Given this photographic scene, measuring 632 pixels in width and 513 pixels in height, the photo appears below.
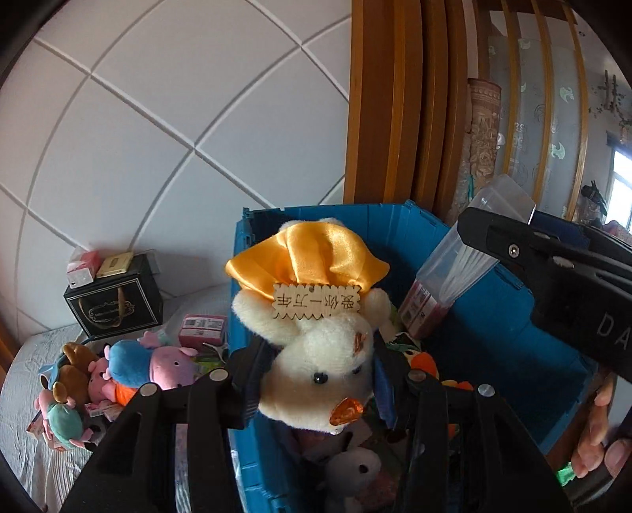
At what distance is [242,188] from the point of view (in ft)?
2.048

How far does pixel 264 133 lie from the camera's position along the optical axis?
571 millimetres

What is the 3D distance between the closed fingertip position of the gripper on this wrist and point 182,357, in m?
0.361

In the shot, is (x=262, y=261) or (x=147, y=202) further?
(x=147, y=202)

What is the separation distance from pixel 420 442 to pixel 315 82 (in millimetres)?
760

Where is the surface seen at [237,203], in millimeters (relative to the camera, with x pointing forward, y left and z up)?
(640, 216, 180)

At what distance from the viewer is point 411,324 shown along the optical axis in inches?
18.22

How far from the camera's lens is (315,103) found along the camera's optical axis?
58.1 centimetres

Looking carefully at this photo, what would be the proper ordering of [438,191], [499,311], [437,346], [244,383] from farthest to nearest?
[438,191] > [437,346] > [499,311] > [244,383]

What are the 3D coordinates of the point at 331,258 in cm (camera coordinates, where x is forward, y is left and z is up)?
(10.8, -0.7, 0.4)

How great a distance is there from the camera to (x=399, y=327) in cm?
50.2

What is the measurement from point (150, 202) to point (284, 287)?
0.620 meters

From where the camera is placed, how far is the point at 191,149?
0.505 meters

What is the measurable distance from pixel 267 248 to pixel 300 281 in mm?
22

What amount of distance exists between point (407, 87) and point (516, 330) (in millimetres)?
650

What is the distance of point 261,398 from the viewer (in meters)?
0.084

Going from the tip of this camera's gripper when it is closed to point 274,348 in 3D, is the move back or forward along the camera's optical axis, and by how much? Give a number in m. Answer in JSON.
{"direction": "back", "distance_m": 0.033}

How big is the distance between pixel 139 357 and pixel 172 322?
0.273 meters

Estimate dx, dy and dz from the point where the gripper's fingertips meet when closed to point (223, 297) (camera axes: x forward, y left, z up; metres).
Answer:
(0.553, 0.272, -0.057)

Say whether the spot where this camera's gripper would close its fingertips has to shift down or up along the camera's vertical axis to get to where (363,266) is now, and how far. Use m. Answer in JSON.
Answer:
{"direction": "up", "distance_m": 0.035}

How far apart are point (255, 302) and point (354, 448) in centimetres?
25.2

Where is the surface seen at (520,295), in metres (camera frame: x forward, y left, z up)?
(0.263, -0.307, -0.042)

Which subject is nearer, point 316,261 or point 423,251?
point 316,261

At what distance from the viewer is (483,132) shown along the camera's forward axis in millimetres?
738

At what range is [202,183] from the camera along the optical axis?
56.4 centimetres

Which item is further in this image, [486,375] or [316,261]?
[486,375]

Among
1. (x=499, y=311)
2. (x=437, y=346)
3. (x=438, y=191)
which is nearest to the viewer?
(x=499, y=311)
